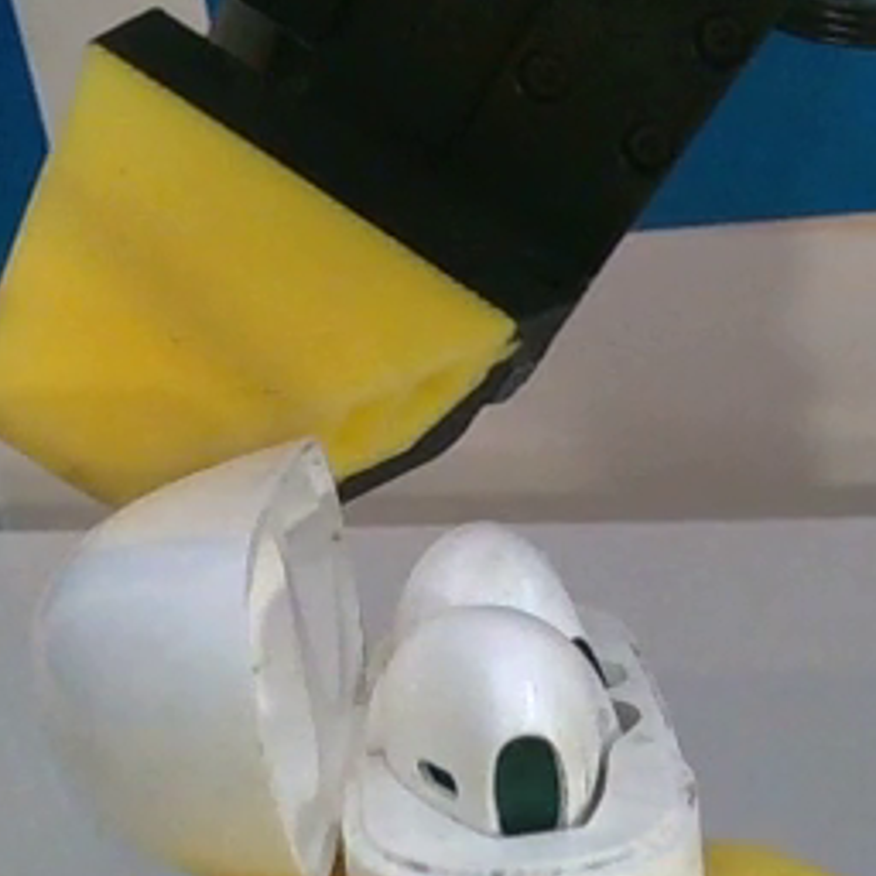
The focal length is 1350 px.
[request] If the lid were pushed a little toward the left edge of the frame, would it get farther from the centre?
[reply] yes
[request] Which edge of the photo, left or right, is the lid farther from?
[reply] right
